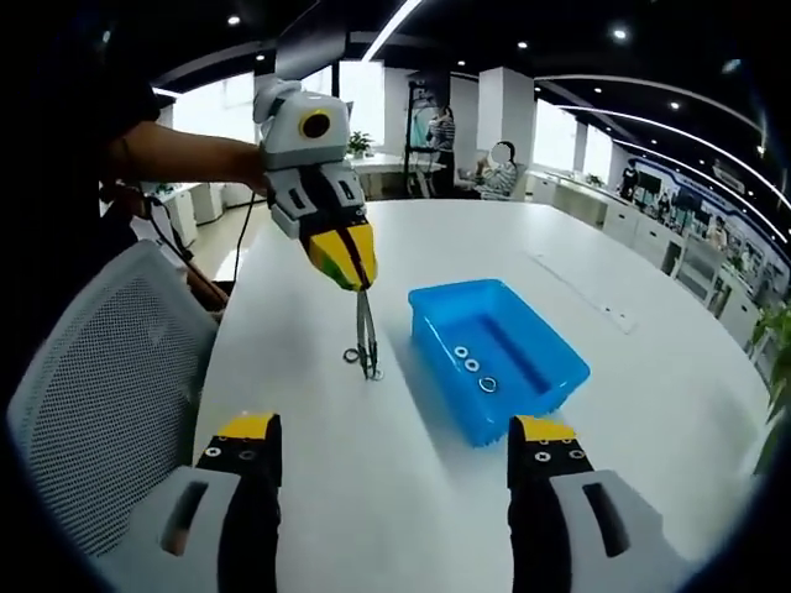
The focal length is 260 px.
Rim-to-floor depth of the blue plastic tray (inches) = 1.9 inches
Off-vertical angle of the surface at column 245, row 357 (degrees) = 90 deg
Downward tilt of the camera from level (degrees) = 34 deg
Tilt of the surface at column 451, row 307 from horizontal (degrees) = 82 deg
